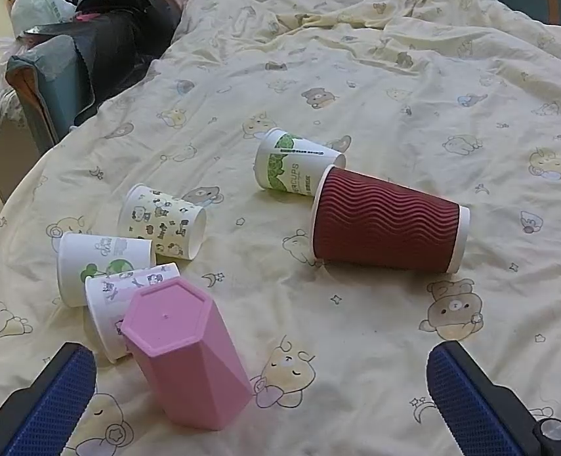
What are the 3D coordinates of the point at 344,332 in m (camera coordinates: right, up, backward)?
(0.049, -0.079, -0.297)

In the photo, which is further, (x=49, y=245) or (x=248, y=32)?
(x=248, y=32)

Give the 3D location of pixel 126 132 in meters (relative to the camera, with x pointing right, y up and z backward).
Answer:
(-0.235, 0.147, -0.577)

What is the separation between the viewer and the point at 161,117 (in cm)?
63.3

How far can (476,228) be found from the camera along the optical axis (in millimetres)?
362

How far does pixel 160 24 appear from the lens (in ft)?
3.83

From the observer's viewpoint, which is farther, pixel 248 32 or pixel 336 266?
pixel 248 32

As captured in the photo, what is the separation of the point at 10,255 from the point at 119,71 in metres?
0.71

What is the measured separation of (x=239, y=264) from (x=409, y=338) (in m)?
0.17

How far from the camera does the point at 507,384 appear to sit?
0.23 m

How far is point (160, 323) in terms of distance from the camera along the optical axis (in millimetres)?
202

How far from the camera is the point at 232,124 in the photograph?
2.016 ft

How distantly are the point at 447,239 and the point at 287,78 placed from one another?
0.55 m

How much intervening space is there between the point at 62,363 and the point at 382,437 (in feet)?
0.65

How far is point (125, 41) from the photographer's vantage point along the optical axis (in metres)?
0.99

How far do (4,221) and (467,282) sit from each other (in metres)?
0.51

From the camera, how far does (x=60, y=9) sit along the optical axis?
1.07 m

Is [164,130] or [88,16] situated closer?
[164,130]

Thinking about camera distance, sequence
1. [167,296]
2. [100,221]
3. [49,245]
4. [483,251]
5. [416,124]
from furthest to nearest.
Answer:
[416,124]
[100,221]
[49,245]
[483,251]
[167,296]

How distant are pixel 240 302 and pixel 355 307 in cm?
9.7

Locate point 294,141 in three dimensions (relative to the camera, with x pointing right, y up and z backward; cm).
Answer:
(1.6, 9.4, -43.2)

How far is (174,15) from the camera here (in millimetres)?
1202

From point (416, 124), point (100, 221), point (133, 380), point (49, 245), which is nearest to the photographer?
point (133, 380)
